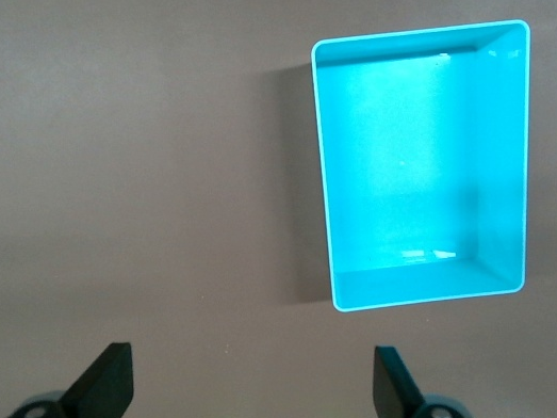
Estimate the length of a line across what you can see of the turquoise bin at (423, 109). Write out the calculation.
Physical size ≈ 25.1 cm
Opposite edges: (322, 175), (526, 157)
Apparent size = sqrt((526 - 322)^2 + (175 - 157)^2) = 205 px
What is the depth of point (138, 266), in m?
0.601
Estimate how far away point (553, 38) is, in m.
0.549
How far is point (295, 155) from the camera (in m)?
0.574
